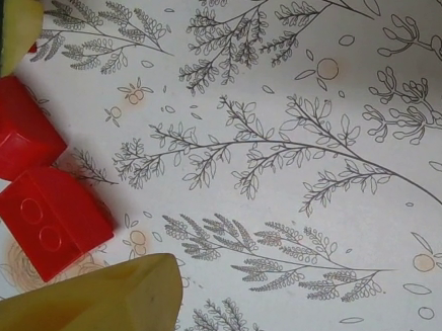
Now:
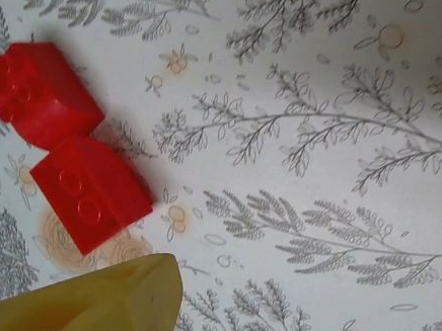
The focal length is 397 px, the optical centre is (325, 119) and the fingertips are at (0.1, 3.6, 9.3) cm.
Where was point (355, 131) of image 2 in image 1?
[299, 155]
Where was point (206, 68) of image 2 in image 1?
[161, 99]
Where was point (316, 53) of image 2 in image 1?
[261, 84]
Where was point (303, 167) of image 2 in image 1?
[254, 190]
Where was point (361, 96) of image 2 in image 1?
[303, 123]
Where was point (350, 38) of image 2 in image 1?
[291, 71]
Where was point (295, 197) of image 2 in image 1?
[247, 219]
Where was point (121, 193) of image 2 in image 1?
[82, 220]
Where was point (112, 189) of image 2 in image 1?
[73, 216]
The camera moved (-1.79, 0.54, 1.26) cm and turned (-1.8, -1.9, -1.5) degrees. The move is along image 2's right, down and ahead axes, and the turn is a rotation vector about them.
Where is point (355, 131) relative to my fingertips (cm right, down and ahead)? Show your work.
Same point in image 1: (299, 155)
Lens distortion: small
Corrected for the turn = (299, 155) rotated by (1.8, 1.9, 1.5) degrees = (311, 142)
Disparity in x = 311 − 355 = -44 px
Pixels from centre = 311 − 325 = -14 px
Depth = (focal length × move right − pixels from centre × move ahead) / disparity = (397 × (-1.79) − (-14) × 1.26) / (-44) = (-710.63 − (-17.64)) / (-44) = -692.99 / (-44) = 15.7 cm
Right of the camera = (x − centre x) × depth / focal length = (355 − 325) × 15.7 / 397 = 1.2 cm
Down from the camera = (y − centre y) × depth / focal length = (131 − 119) × 15.7 / 397 = 0.5 cm
Offset = (right, down, depth) − fingertips = (1.2, 0.5, 15.7) − (0.1, 3.6, 9.3) = (1.1, -3.1, 6.4) cm
Between the fingers? no
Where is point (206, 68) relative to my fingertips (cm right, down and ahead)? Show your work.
Same point in image 1: (161, 99)
Lens distortion: small
Corrected for the turn = (161, 99) rotated by (1.8, 1.9, 1.5) degrees = (177, 83)
Disparity in x = 177 − 206 = -29 px
Pixels from centre = 177 − 325 = -148 px
Depth = (focal length × move right − pixels from centre × move ahead) / disparity = (397 × (-1.79) − (-148) × 1.26) / (-29) = (-710.63 − (-186.48)) / (-29) = -524.15 / (-29) = 18.1 cm
Right of the camera = (x − centre x) × depth / focal length = (206 − 325) × 18.1 / 397 = -5.4 cm
Down from the camera = (y − centre y) × depth / focal length = (68 − 119) × 18.1 / 397 = -2.3 cm
Offset = (right, down, depth) − fingertips = (-5.4, -2.3, 18.1) − (0.1, 3.6, 9.3) = (-5.5, -5.9, 8.8) cm
Between the fingers? no
